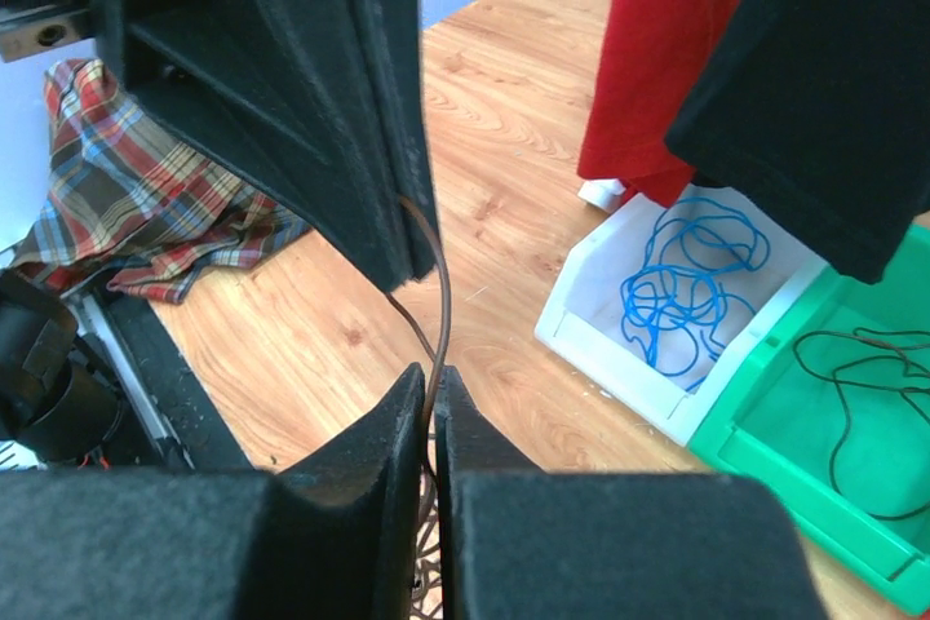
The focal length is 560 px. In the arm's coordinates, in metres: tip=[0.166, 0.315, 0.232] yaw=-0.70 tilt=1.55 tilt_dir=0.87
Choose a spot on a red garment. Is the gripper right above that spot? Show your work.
Red garment: pixel (663, 32)
Going straight down, the gripper lands at: (509, 581)
Error right in the image ≈ 0.107 m
Error up in the image ≈ 0.196 m
Image right, in the arm's axes = (cos(yaw), sin(yaw)) = (cos(-0.70), sin(-0.70)) = (0.765, -0.644)
Image up, in the arm's axes = (-sin(yaw), cos(yaw)) = (0.644, 0.765)
Move = error right × image right + error up × image up = 0.107 × (0.765, -0.644) + 0.196 × (0.644, 0.765) = (0.208, 0.081) m
Target = tip + move = (0.166, 0.315) + (0.208, 0.081) = (0.374, 0.396) m
Distance to move = √(0.208² + 0.081²) = 0.223 m
Lined up (within 0.02 m)? 0.223 ≥ 0.02, so no
